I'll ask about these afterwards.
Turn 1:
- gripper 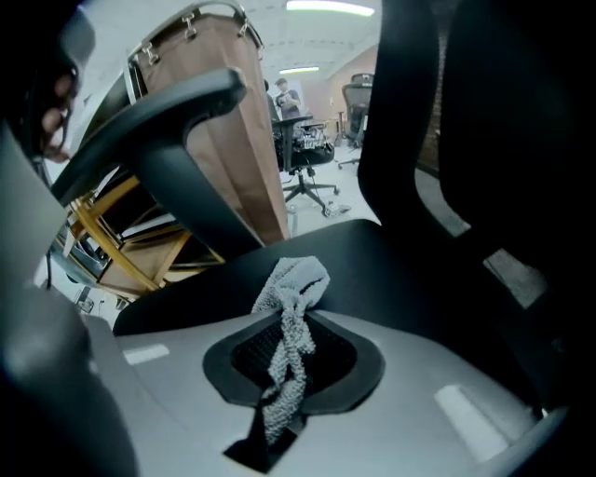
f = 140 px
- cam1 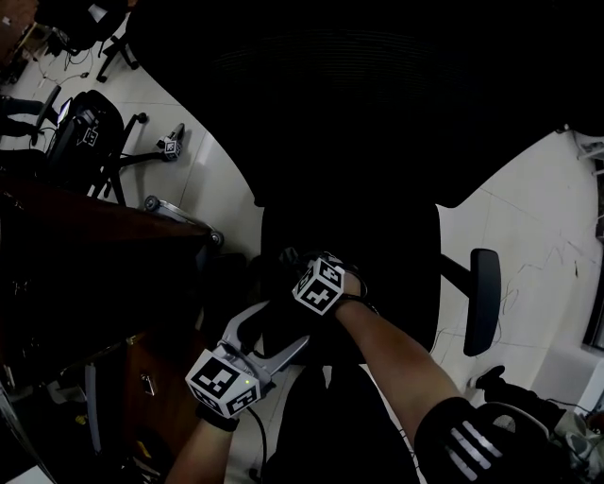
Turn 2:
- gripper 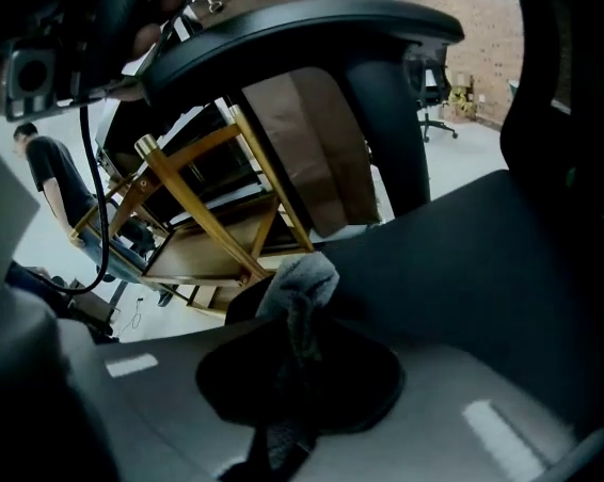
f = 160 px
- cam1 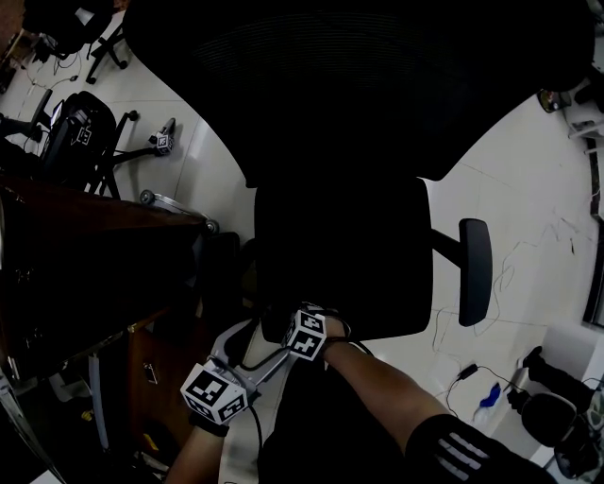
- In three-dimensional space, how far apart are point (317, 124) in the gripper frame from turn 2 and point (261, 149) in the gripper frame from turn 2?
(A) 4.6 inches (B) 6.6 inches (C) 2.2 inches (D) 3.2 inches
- B
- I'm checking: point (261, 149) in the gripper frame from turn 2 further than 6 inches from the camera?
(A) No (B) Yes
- B
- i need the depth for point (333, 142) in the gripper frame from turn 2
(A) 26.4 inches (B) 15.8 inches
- B
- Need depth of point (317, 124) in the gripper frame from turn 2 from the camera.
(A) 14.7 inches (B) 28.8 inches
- A
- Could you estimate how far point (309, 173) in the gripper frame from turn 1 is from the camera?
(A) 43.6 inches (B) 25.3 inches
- A
